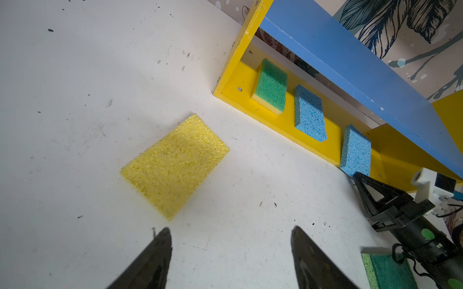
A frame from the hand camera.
Question: From the camera's view, is it false that the green sponge near x=272, y=86 is to the left of the gripper? Answer in JSON.
Answer: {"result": "yes"}

Question: With depth measured from the camera, does `depth(the yellow sponge near x=175, y=165) > depth(the green sponge near x=272, y=86)` hold? Answer in JSON.
Answer: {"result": "no"}

Question: Tap the green sponge near x=272, y=86 on its right side, camera view. Does the green sponge near x=272, y=86 end up closer or farther, relative to the yellow sponge near x=175, y=165? Answer in JSON.
Answer: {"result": "closer"}

Question: If this shot were displayed unmirrored, unlike a selfie preview, is the yellow sponge near x=175, y=165 on the right or left of the blue sponge near x=309, y=112? Answer in JSON.
Answer: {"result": "left"}

Question: With only the camera's flash as light, would the blue sponge near x=309, y=112 receive more flash light than the yellow sponge near x=175, y=165? Answer in JSON.
Answer: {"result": "no"}

Question: Treated as a south-up map, would the blue sponge near x=309, y=112 lie to the south of the yellow sponge near x=175, y=165? Answer in JSON.
Answer: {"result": "yes"}

